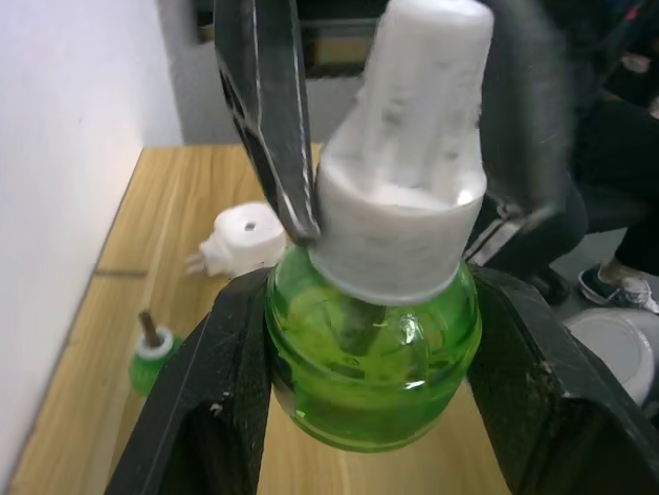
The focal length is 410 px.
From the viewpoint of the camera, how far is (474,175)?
0.057 m

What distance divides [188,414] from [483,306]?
0.175 ft

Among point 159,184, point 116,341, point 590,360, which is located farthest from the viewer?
point 159,184

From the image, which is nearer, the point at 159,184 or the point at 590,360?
the point at 590,360

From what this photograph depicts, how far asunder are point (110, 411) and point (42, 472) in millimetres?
45

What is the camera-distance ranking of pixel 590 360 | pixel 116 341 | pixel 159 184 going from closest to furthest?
pixel 590 360 < pixel 116 341 < pixel 159 184

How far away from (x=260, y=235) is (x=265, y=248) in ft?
0.036

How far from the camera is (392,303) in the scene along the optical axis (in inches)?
2.48

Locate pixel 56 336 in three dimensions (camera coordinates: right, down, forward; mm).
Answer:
(-201, 65, 300)

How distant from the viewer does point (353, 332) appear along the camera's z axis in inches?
2.60

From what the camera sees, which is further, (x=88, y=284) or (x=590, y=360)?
(x=88, y=284)

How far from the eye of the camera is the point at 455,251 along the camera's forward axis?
6.1cm

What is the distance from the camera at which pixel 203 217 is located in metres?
0.425

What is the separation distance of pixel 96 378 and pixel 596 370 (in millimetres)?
309

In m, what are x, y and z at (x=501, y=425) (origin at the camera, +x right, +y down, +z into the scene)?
(0.030, 0.031, 0.071)

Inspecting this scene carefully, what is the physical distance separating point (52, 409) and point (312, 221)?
0.294 m

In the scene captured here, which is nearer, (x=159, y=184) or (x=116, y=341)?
(x=116, y=341)

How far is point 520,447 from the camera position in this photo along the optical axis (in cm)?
6.6

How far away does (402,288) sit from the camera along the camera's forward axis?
0.205ft

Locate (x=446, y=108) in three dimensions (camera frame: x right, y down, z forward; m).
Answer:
(0.015, -0.018, 0.053)

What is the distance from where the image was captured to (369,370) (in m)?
0.067

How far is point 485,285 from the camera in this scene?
0.250 ft
